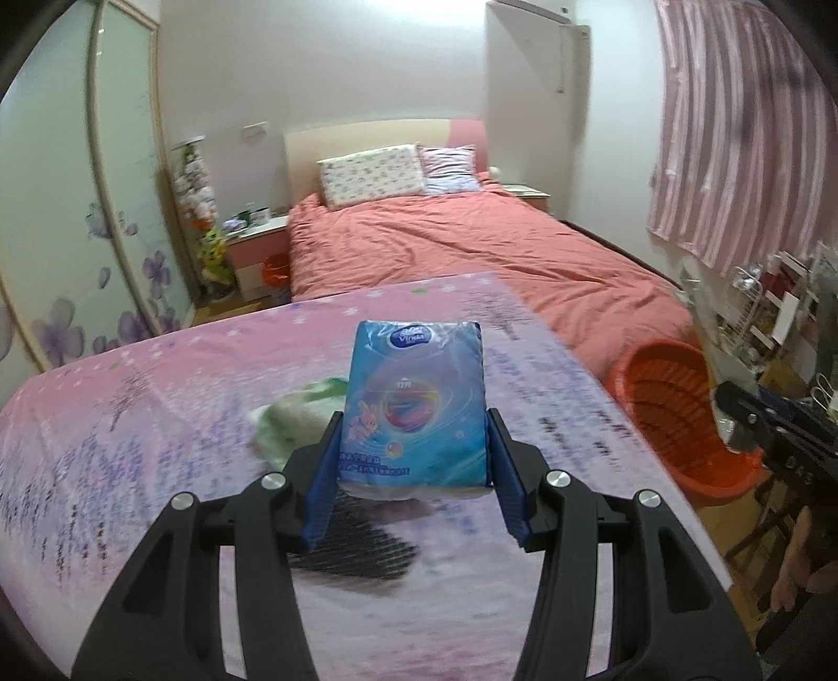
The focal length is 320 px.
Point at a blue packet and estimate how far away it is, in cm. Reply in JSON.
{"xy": [414, 415], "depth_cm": 10.5}
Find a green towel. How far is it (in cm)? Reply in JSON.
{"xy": [295, 421], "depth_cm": 25.0}
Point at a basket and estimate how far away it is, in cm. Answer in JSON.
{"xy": [659, 384], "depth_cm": 41.9}
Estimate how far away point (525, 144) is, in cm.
227.0
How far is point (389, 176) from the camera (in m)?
1.85
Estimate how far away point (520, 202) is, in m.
1.86
